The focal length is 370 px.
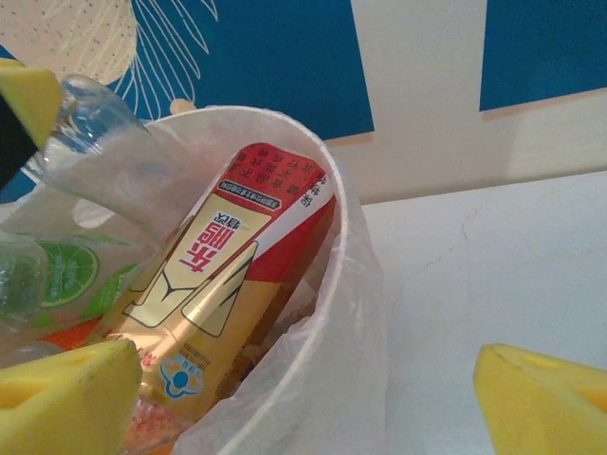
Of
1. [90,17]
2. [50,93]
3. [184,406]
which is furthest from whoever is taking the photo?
[90,17]

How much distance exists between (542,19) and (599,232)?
25.4 centimetres

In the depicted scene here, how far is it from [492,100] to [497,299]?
0.23 meters

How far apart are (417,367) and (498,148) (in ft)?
0.97

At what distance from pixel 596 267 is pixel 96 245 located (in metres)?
0.50

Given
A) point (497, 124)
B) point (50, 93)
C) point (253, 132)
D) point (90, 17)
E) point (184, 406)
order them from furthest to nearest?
1. point (497, 124)
2. point (90, 17)
3. point (253, 132)
4. point (50, 93)
5. point (184, 406)

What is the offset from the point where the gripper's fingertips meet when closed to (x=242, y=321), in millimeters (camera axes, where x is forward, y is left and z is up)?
(71, 28, -8)

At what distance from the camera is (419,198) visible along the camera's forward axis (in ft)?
1.80

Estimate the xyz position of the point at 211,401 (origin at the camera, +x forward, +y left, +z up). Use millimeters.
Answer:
(157, 38, -74)

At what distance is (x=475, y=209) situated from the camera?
51.0 cm

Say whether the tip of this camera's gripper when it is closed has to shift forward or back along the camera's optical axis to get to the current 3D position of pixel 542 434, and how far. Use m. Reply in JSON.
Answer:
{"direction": "back", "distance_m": 0.024}

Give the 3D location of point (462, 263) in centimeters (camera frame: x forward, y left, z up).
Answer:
(46.4, -20.1, -4.6)

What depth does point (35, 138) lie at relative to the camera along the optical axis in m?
0.17

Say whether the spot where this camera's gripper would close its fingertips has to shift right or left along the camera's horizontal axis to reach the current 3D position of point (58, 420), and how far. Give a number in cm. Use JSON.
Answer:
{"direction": "left", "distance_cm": 4.5}

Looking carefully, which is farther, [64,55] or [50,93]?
[64,55]

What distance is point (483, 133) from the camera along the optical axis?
46.4 cm

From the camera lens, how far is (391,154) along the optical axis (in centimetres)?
50.1

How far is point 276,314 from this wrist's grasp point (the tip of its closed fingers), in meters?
0.08

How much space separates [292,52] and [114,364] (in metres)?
0.39

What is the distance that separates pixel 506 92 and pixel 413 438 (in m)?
0.39

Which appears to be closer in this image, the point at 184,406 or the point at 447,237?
the point at 184,406

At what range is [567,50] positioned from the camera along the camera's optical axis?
37.9 cm

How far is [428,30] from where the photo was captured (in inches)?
14.73

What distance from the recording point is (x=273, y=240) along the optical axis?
6.91 inches

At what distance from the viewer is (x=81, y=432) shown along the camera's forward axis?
0.07 metres

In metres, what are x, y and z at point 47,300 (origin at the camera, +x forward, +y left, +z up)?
(0.228, 0.157, -0.045)

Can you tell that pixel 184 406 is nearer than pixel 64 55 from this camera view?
Yes
